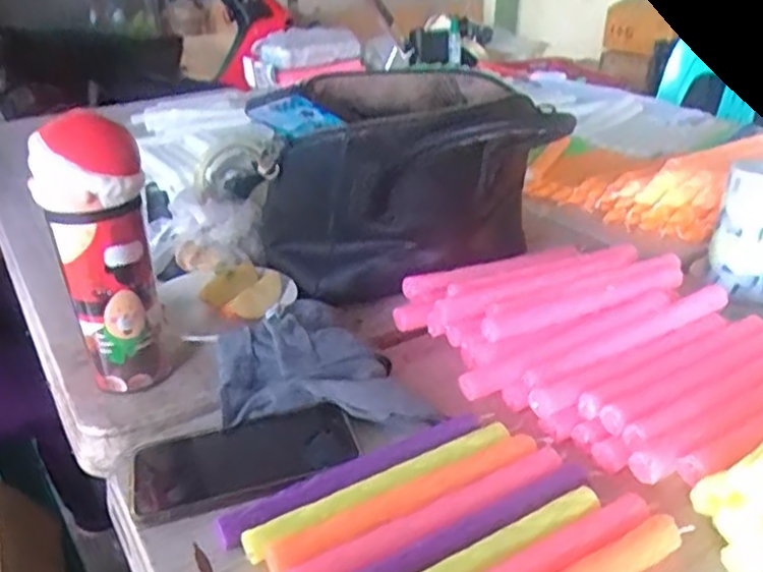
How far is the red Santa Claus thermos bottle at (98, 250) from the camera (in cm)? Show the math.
Endpoints: (71, 111), (130, 392)
Real span ~ 23.4 cm
Span in pixels = sqrt((130 - 71)**2 + (392 - 111)**2) = 287 px
Focal length ~ 720 px
Distance from the camera = focal length * real span / span in pixels = 720 * 23.4 / 287 = 58.7 cm
